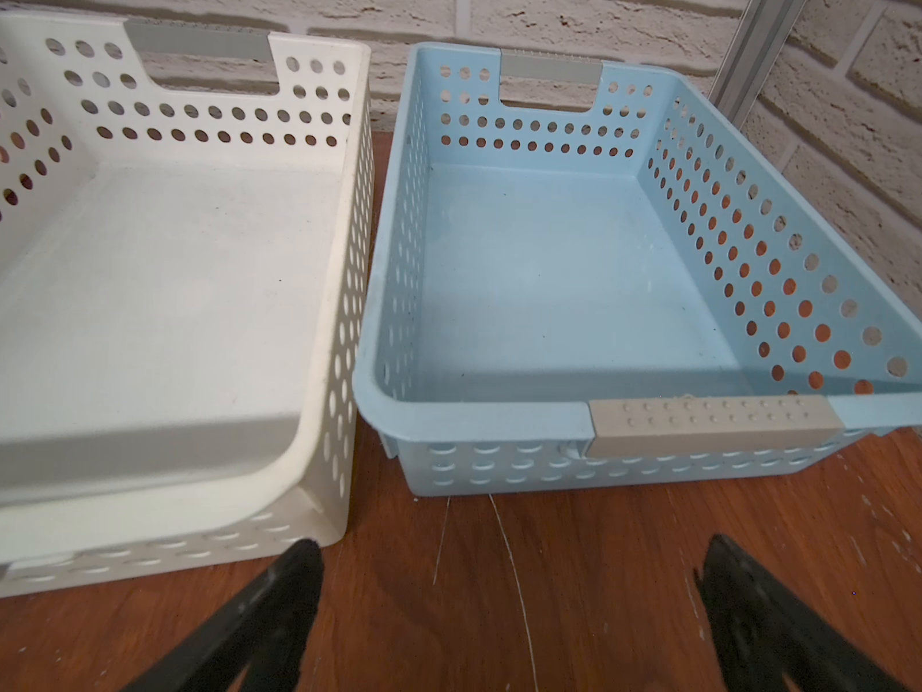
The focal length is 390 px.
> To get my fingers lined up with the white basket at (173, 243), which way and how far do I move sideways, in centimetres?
About 20 centimetres left, I think.
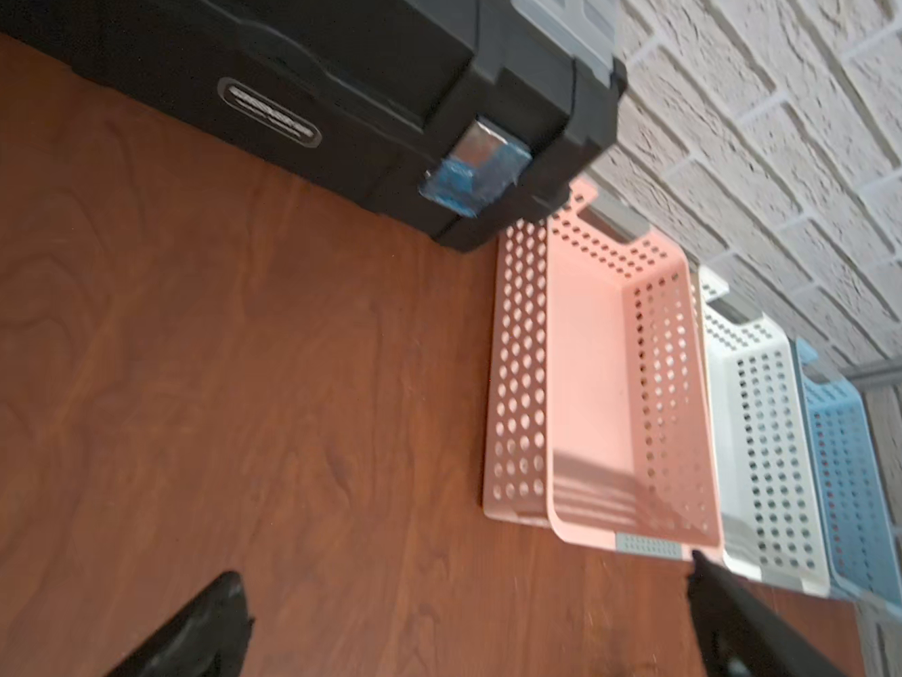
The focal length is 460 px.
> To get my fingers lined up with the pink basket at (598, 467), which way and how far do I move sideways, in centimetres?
About 12 centimetres right, I think.
